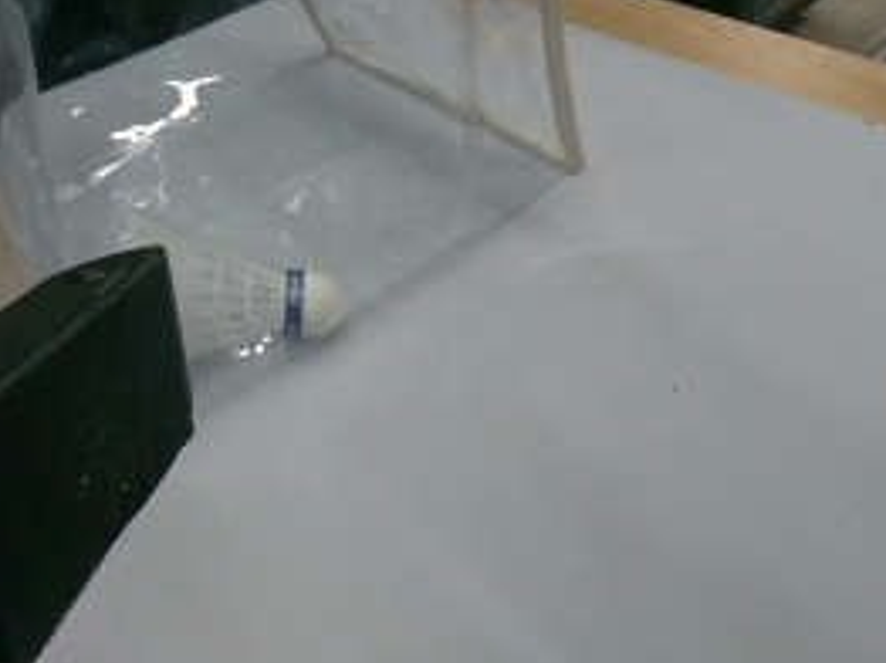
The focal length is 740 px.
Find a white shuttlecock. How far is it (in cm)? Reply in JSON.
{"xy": [251, 306], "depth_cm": 28.3}
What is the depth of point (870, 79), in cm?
43.6
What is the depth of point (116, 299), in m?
0.075
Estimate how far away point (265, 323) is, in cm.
28.7
